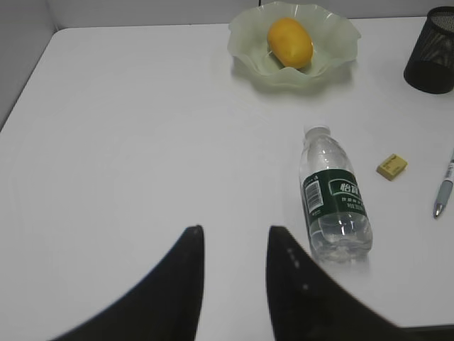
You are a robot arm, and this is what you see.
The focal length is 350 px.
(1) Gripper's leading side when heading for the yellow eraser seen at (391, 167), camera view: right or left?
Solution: Right.
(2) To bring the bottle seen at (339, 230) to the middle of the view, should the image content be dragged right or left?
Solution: Left.
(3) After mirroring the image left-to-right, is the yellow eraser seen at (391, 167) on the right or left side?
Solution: Left.
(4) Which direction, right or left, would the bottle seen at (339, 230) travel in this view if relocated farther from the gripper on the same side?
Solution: Right.
